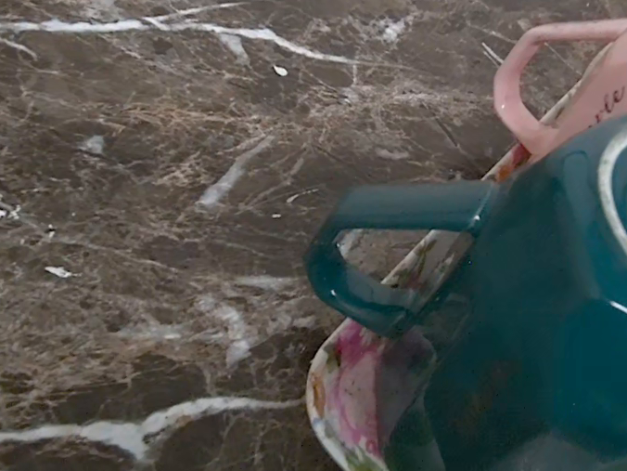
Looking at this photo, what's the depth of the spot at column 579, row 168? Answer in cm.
About 12.3 cm.
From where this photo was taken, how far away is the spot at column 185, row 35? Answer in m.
About 0.284 m.
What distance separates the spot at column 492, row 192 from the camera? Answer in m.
About 0.148 m.
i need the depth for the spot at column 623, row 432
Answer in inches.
About 4.9 in.
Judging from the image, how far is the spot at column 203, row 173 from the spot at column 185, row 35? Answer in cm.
About 7.1 cm.
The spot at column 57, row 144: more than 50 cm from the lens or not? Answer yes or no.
No.
